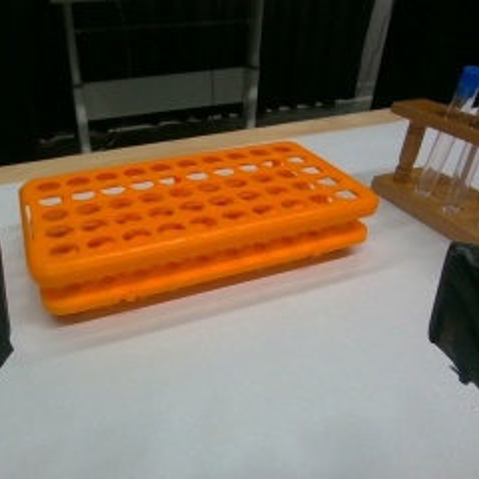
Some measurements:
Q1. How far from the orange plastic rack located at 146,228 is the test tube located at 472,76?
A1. 26.4 centimetres.

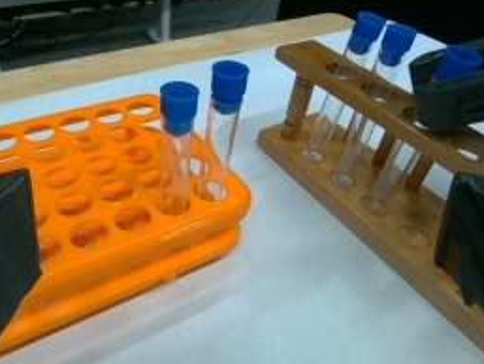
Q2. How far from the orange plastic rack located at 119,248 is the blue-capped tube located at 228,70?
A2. 9.4 centimetres.

